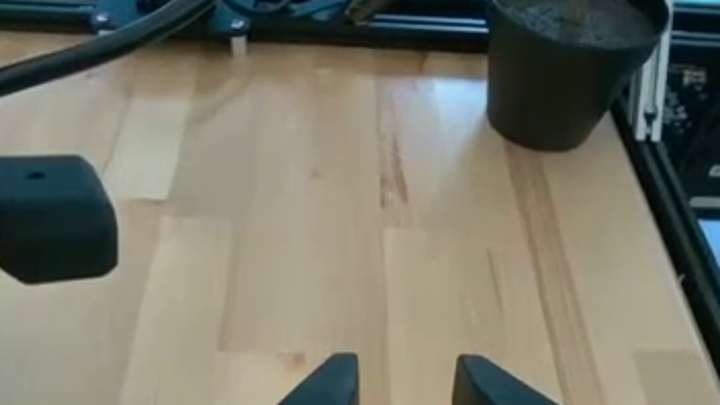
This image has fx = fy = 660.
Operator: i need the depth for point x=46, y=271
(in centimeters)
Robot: 22.7cm
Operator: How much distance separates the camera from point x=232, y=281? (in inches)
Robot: 15.4in
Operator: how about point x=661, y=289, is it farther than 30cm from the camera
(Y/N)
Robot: Y
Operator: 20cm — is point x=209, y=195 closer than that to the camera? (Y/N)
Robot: N
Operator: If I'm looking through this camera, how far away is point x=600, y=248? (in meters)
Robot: 0.433m
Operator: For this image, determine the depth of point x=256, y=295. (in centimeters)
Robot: 38.6cm
